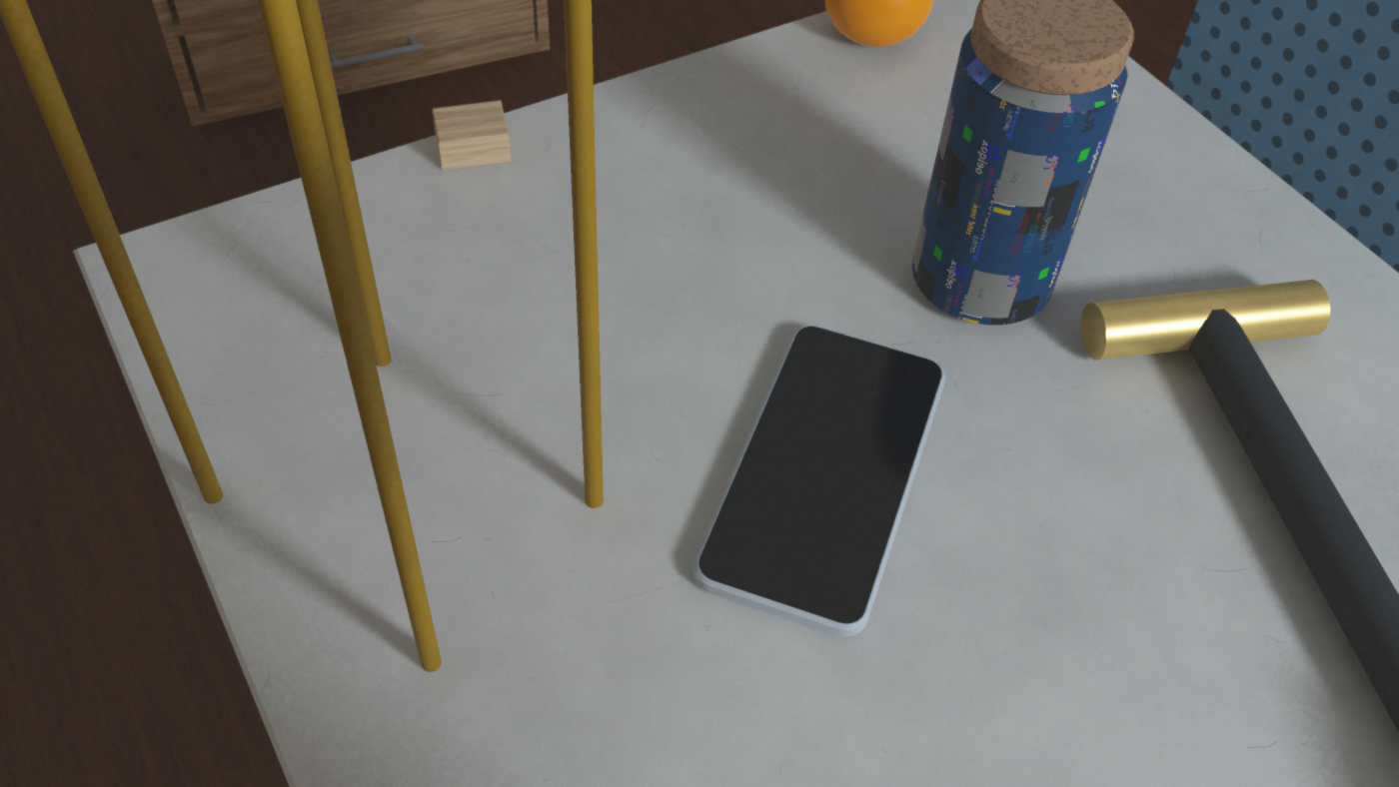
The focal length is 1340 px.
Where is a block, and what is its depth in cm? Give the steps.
Position in the image: (472, 135)
Edge pixels: (437, 139), (507, 130)
Apparent size = √((507 − 437)² + (139 − 130)²) = 71 px
Actual size ≈ 3.6 cm
Distance = focal length × actual size ÷ apparent size = 1340 × 3.6 ÷ 71 = 67.9 cm
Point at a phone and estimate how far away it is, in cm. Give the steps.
Position in the image: (821, 481)
Edge pixels: (742, 450), (904, 504)
Apparent size = √((904 − 742)² + (504 − 450)²) = 171 px
Actual size ≈ 7.2 cm
Distance = focal length × actual size ÷ apparent size = 1340 × 7.2 ÷ 171 = 56.4 cm
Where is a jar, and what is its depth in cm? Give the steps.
Position in the image: (1018, 153)
Edge pixels: (940, 138), (1093, 173)
Apparent size = √((1093 − 940)² + (173 − 138)²) = 157 px
Actual size ≈ 6.6 cm
Distance = focal length × actual size ÷ apparent size = 1340 × 6.6 ÷ 157 = 56.3 cm
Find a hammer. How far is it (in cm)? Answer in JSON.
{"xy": [1270, 438], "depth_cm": 56.5}
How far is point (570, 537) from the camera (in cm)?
54.6
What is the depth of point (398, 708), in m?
0.49
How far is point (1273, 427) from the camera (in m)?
0.57
